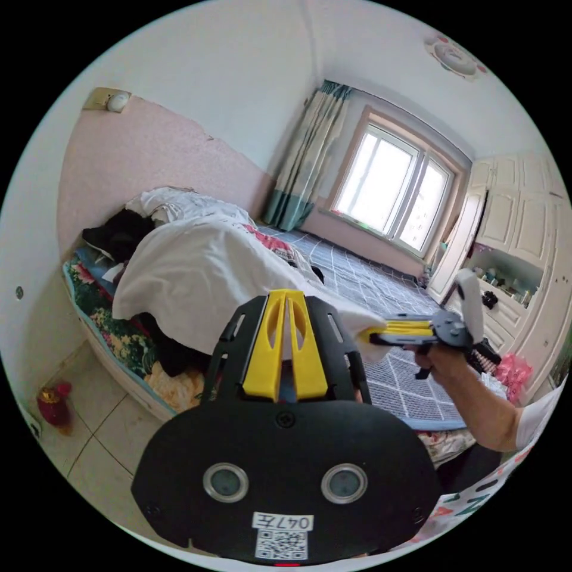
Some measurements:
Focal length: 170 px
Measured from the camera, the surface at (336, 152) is 176cm away.
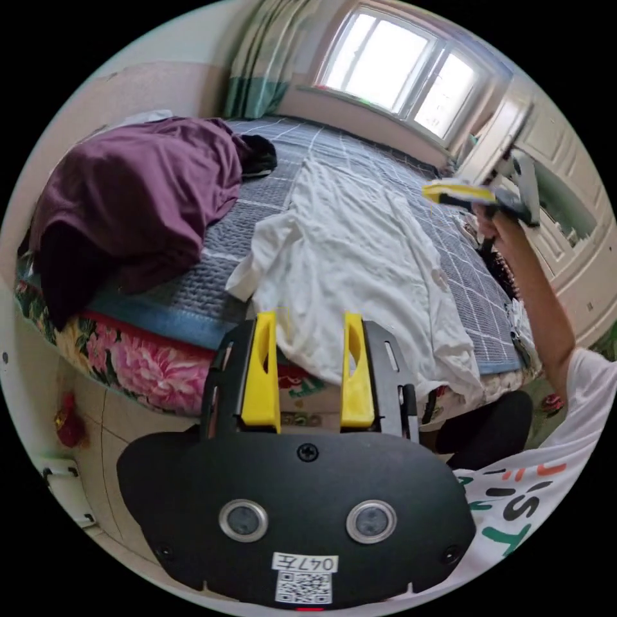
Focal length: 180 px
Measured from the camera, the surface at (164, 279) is 21cm away.
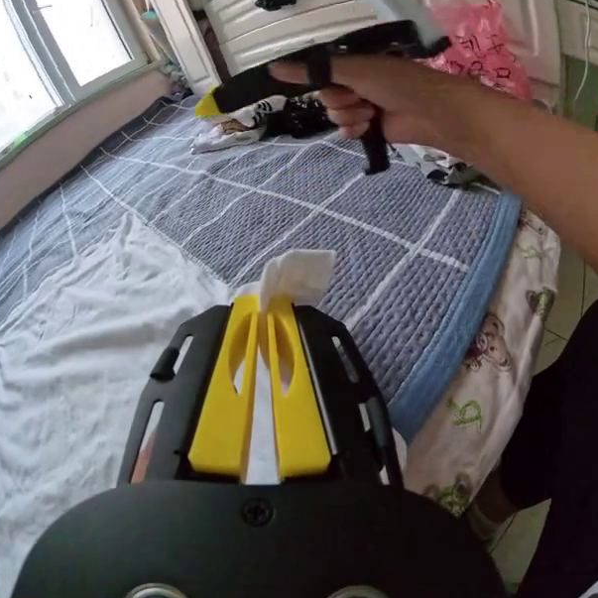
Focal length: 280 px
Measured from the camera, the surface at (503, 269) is 33cm away.
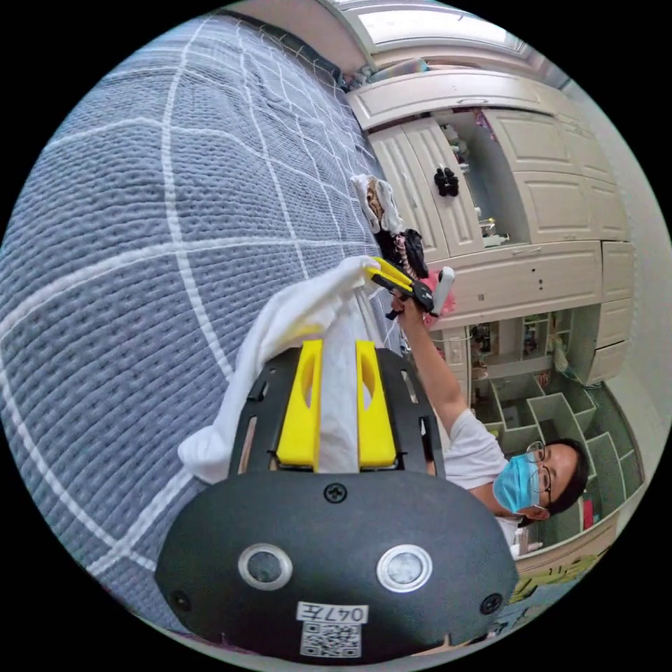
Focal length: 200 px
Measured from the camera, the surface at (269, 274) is 25cm away.
